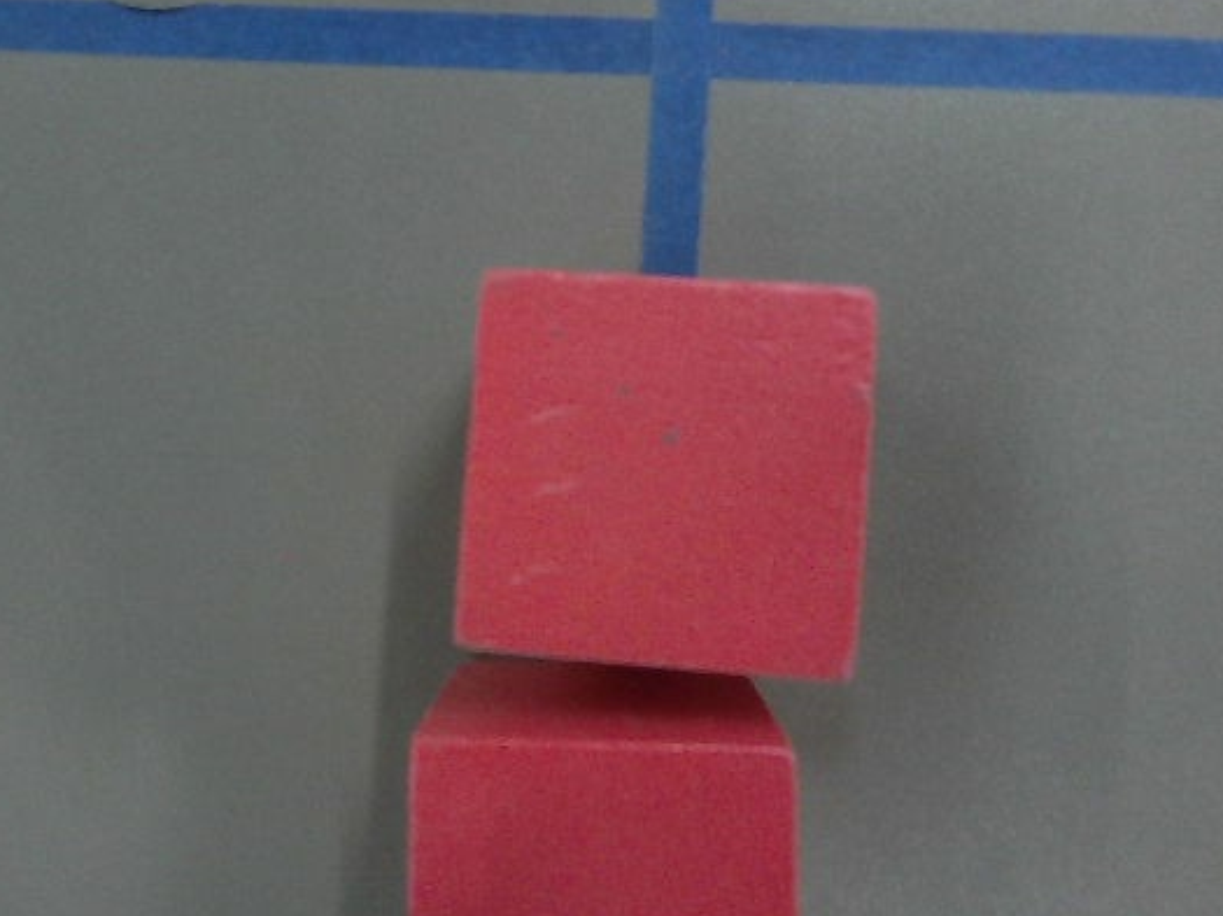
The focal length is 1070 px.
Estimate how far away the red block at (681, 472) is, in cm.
13.4
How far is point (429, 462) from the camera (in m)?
0.190
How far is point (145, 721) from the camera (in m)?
0.192
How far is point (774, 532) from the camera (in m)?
0.136
